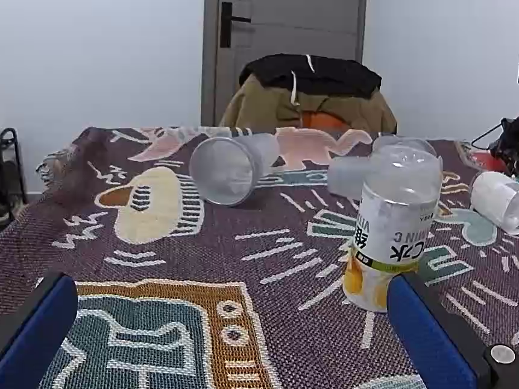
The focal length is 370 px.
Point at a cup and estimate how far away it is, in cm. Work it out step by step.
Pixel: (228, 169)
Opposite edges: (232, 137), (238, 203)
Size in the image = √((238 − 232)² + (203 − 137)²) = 66 px
True size ≈ 8.2 cm
Depth = focal length × true size ÷ size in the image = 370 × 8.2 ÷ 66 = 46.0 cm
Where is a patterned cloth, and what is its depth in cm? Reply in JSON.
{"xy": [218, 362], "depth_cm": 22.9}
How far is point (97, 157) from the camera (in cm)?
55.5
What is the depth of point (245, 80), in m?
1.271
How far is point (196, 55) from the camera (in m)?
1.831
